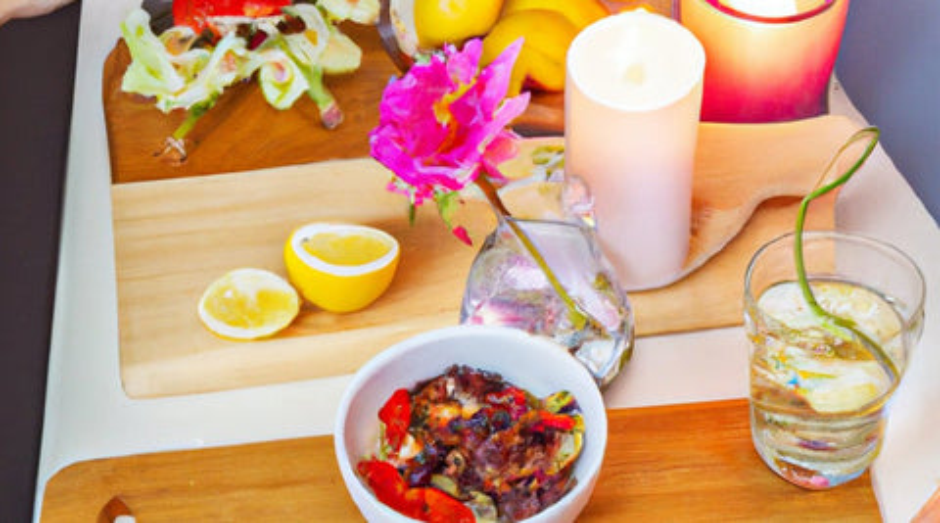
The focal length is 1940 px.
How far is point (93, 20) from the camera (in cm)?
130.2
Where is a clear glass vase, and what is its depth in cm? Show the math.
Pixel: (541, 302)
Endpoints: (484, 241), (631, 345)
Apparent size = sqrt((631 - 484)^2 + (345 - 241)^2) = 180 px
Real size: about 9.4 cm
Depth = focal length * real size / apparent size = 1940 * 9.4 / 180 = 101.3 cm
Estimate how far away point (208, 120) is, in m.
1.20
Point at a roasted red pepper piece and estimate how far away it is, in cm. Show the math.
Pixel: (396, 418)
Endpoints: (394, 449), (400, 388)
Apparent size = sqrt((400 - 394)^2 + (449 - 388)^2) = 61 px
Real size: about 3.0 cm
Depth = focal length * real size / apparent size = 1940 * 3.0 / 61 = 95.4 cm
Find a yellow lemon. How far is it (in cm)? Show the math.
Pixel: (341, 265)
Endpoints: (284, 261), (396, 267)
Apparent size = sqrt((396 - 284)^2 + (267 - 261)^2) = 112 px
Real size: about 6.2 cm
Depth = focal length * real size / apparent size = 1940 * 6.2 / 112 = 107.4 cm
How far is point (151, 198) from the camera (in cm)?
115.1
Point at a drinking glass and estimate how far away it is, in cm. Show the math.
Pixel: (827, 357)
Endpoints: (805, 486), (846, 234)
Apparent size = sqrt((846 - 805)^2 + (486 - 234)^2) = 255 px
Real size: about 12.7 cm
Depth = focal length * real size / apparent size = 1940 * 12.7 / 255 = 96.6 cm
